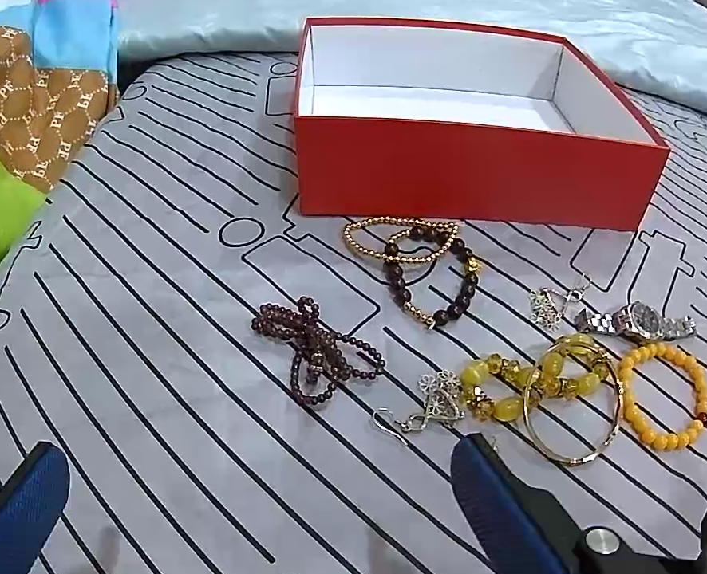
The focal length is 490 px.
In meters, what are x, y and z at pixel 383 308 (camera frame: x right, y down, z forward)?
(0.015, 0.010, 0.246)

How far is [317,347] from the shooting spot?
0.226 meters

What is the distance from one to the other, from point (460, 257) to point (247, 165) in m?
0.155

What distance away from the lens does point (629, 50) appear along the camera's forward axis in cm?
46.7

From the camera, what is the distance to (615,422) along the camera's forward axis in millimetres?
207

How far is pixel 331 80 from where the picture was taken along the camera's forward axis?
40.3 centimetres

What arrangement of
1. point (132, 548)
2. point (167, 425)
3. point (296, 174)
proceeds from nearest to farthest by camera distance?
point (132, 548) < point (167, 425) < point (296, 174)

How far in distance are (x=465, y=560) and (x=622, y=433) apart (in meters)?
0.100

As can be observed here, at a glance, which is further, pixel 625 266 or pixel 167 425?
pixel 625 266

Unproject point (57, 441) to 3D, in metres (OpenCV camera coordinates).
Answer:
(-0.130, 0.070, 0.183)

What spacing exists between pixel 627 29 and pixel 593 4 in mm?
103

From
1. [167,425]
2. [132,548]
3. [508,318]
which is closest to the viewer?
[132,548]

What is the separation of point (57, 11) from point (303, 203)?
41.9cm

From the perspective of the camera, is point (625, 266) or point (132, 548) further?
point (625, 266)

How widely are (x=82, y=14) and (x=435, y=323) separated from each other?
1.614ft

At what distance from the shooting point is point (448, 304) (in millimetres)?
249

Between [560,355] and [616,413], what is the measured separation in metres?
0.043

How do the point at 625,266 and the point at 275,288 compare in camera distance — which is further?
the point at 625,266

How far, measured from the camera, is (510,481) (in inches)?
3.73

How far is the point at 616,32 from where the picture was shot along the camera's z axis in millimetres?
506

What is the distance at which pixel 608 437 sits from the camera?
20.3cm

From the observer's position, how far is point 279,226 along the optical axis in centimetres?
28.2

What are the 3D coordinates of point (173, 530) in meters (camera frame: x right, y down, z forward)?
(-0.067, 0.096, 0.166)
